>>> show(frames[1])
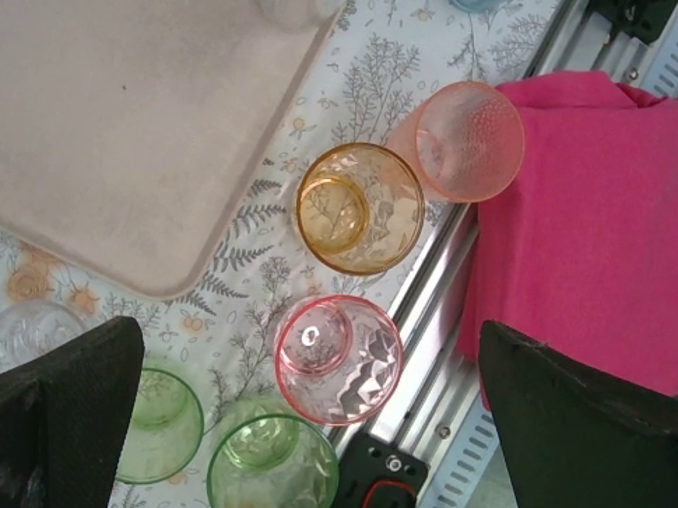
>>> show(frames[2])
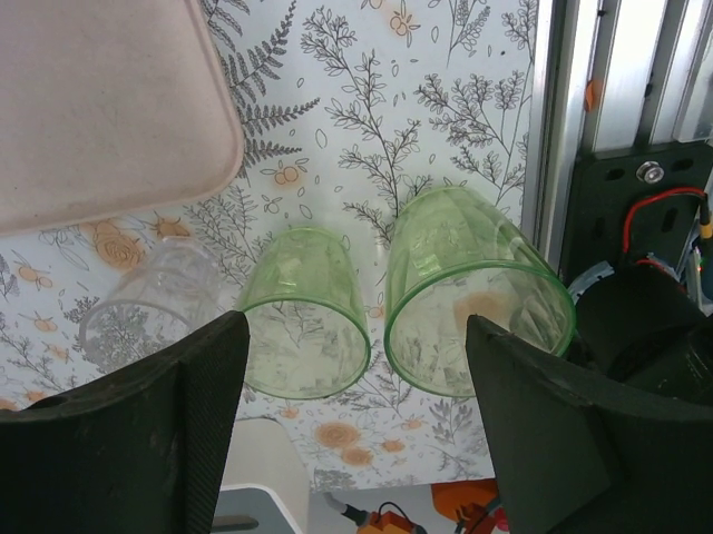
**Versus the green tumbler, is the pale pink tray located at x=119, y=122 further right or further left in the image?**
left

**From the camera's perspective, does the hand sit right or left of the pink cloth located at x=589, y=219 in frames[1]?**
left

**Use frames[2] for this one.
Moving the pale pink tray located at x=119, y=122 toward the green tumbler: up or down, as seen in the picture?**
down

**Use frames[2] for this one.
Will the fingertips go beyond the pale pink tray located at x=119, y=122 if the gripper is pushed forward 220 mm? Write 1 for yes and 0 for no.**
1

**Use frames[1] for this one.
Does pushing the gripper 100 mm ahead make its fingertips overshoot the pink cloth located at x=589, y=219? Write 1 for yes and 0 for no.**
0

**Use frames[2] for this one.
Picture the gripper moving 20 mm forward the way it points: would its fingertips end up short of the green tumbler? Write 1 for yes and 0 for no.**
1

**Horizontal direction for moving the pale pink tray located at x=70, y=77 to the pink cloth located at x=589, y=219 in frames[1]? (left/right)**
right

